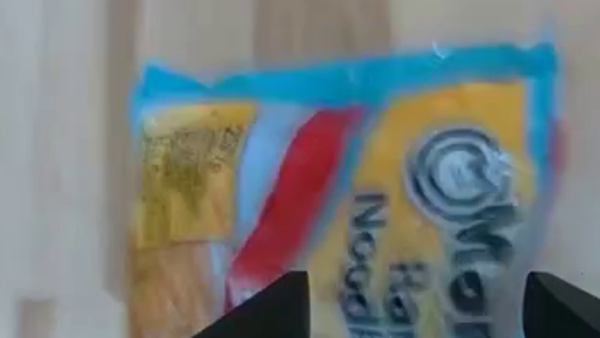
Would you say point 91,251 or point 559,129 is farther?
point 91,251

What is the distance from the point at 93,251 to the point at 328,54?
9.9 centimetres

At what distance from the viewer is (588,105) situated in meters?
0.14

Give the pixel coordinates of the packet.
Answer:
(396, 184)

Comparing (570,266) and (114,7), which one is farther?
(114,7)

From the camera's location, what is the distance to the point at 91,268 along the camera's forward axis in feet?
0.62

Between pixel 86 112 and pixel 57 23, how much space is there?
0.118 feet

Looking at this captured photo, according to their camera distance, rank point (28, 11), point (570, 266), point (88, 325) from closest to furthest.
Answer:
1. point (570, 266)
2. point (88, 325)
3. point (28, 11)

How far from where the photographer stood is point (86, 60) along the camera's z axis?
20.2cm

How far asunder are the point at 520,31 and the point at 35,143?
16.4 centimetres

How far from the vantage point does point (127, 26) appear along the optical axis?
0.20 metres

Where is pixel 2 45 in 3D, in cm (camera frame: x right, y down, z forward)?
(-10.6, -4.4, 21.6)

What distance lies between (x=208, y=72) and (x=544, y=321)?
5.19 inches

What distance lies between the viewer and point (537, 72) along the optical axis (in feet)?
0.48

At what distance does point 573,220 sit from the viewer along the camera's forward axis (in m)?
0.14

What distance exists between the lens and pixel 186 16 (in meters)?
0.19

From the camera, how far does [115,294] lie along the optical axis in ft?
0.60

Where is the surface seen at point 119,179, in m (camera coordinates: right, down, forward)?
(-0.058, 0.004, 0.190)
